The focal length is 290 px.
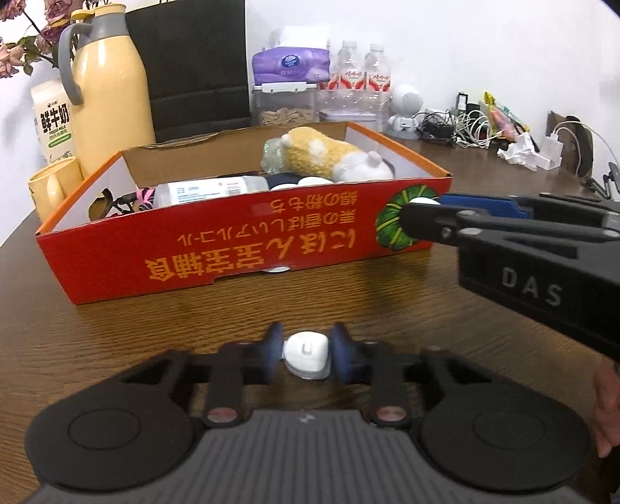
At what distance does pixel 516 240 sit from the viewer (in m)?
0.069

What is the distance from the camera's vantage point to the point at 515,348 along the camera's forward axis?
154 millimetres

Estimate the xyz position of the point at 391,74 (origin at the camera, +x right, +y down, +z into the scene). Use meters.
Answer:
(0.201, -0.446, 0.576)

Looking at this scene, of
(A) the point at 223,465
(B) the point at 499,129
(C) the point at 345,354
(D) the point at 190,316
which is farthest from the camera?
(B) the point at 499,129

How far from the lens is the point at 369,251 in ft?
0.743

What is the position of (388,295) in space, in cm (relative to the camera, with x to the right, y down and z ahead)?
(5.7, 2.6, 19.9)

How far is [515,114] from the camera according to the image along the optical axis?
27.02 inches

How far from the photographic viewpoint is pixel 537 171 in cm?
50.8

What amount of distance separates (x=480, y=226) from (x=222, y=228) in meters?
0.146

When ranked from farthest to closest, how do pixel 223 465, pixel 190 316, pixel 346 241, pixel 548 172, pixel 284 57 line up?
pixel 548 172 > pixel 284 57 > pixel 346 241 > pixel 190 316 > pixel 223 465

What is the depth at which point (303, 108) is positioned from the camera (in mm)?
473

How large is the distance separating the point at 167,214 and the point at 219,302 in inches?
2.78

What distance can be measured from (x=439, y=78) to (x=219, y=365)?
812 millimetres

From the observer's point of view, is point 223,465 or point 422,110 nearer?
point 223,465

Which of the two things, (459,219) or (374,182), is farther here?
(374,182)

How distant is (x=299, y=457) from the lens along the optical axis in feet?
0.151

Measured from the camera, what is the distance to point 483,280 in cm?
7.8

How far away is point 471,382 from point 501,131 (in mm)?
802

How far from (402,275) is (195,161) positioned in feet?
0.980

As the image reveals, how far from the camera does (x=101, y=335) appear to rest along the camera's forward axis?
0.534ft

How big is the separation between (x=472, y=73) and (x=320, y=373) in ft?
2.832

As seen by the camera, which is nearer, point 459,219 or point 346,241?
point 459,219

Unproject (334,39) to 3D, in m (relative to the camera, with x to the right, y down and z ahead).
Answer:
(0.058, -0.485, 0.503)
